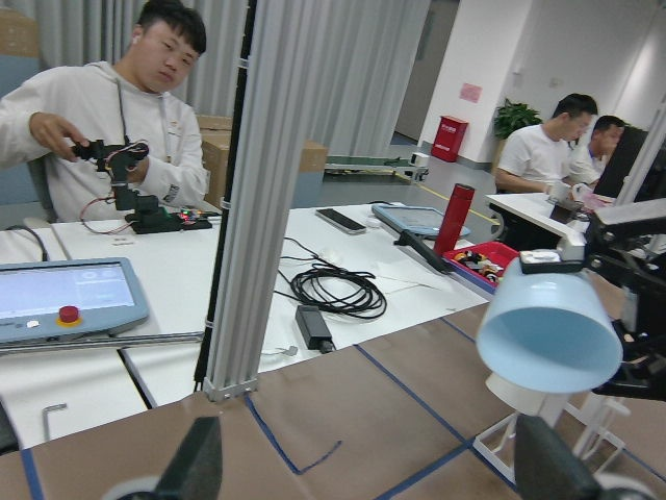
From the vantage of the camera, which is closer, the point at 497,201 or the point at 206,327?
the point at 206,327

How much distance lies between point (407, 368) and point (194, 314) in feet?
1.348

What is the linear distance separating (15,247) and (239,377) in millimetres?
639

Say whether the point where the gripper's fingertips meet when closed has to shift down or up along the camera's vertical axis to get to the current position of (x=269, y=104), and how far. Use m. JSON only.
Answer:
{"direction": "up", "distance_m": 0.200}

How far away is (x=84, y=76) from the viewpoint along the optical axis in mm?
1392

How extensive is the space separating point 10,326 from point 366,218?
108.2 cm

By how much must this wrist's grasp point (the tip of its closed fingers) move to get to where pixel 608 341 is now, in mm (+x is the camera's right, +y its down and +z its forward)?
(172, 3, 165)

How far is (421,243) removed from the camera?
142.8 centimetres

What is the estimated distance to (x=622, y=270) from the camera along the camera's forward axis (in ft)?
1.059

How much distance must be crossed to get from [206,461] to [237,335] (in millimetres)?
469

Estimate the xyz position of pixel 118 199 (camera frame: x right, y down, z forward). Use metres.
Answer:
(-0.496, -0.120, 1.101)

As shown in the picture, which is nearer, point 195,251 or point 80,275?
point 80,275

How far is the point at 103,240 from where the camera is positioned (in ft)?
3.529

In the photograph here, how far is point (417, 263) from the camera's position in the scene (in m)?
1.377

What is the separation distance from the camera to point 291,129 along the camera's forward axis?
0.497m

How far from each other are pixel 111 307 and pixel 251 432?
1.234 ft

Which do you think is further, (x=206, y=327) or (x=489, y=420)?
(x=489, y=420)

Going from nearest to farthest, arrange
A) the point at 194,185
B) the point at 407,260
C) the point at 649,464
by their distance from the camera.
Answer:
the point at 649,464 → the point at 407,260 → the point at 194,185

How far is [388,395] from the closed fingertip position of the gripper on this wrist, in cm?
59.0

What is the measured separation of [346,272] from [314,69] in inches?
29.44

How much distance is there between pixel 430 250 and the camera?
1400 mm

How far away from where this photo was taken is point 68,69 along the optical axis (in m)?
1.387

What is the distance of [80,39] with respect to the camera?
2868mm

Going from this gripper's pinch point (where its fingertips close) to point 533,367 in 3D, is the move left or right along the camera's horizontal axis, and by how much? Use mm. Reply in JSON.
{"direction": "right", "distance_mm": 132}

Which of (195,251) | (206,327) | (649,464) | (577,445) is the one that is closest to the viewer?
(206,327)

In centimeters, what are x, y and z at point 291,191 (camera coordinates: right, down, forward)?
(-4.8, -6.7, 53.4)

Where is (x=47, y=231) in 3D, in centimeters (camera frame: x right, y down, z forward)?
(-63.0, -4.4, 105.3)
